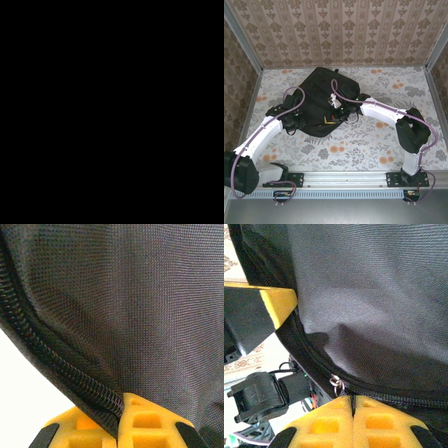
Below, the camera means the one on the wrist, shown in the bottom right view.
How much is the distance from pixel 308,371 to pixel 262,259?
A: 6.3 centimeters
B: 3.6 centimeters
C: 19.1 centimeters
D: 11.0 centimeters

D: 11.0 centimeters

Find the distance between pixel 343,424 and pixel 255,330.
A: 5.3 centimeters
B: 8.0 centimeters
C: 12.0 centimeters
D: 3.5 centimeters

C: 12.0 centimeters

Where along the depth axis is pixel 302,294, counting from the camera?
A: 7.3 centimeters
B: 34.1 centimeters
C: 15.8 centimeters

C: 15.8 centimeters

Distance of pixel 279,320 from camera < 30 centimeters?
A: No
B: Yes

B: Yes

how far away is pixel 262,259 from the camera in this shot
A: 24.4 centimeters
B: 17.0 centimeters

B: 17.0 centimeters

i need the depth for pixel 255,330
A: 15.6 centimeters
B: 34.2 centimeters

A: 15.6 centimeters

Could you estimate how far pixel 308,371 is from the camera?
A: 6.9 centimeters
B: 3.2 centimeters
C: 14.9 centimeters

C: 14.9 centimeters

